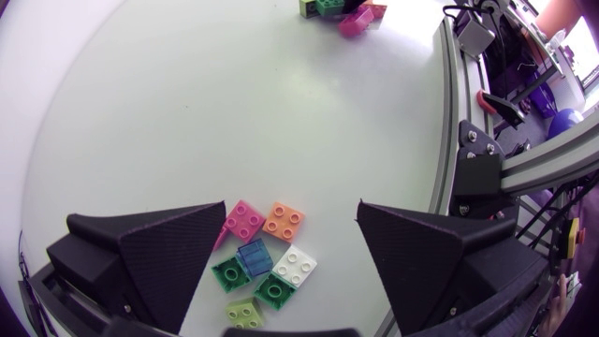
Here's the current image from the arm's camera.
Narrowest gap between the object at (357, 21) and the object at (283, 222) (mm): 252
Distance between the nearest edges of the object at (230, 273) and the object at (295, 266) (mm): 23
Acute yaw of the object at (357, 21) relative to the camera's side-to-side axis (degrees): 52
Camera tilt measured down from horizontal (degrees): 77
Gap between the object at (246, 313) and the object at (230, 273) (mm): 14
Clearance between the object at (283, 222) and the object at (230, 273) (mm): 39
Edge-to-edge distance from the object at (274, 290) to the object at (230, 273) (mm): 9
